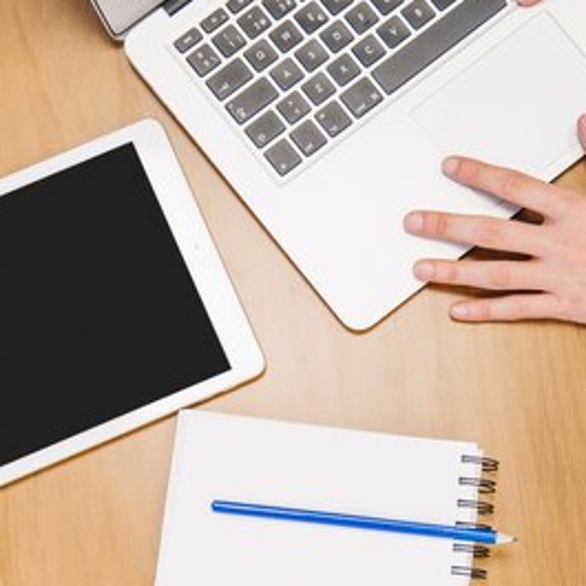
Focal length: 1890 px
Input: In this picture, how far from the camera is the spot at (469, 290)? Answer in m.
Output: Roughly 1.114m.
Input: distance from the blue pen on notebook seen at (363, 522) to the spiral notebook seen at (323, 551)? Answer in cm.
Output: Looks like 2.9cm.
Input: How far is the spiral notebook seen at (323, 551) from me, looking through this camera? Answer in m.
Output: The camera is 1.078m from the spiral notebook seen at (323, 551).
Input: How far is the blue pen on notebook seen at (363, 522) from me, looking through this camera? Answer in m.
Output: Estimated at 1.072m.
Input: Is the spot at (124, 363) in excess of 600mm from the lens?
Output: yes
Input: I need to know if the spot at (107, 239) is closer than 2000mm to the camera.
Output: yes
